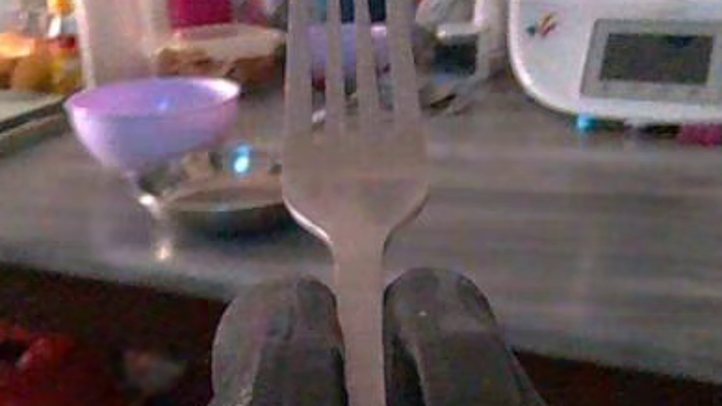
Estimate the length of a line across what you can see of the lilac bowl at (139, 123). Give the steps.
True span: about 12.1 cm
Edge pixels: (81, 138), (236, 99)
Span in the image = sqrt((236 - 81)^2 + (138 - 99)^2) = 160 px
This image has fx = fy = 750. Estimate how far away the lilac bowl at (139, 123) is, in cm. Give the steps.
Distance = focal length * true span / span in the image = 750 * 12.1 / 160 = 56.7 cm
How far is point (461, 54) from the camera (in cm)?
86.5
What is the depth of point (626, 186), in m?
0.54
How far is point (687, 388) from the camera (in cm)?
35.3
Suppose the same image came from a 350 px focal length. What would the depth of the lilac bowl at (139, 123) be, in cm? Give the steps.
Distance = focal length * true span / span in the image = 350 * 12.1 / 160 = 26.5 cm
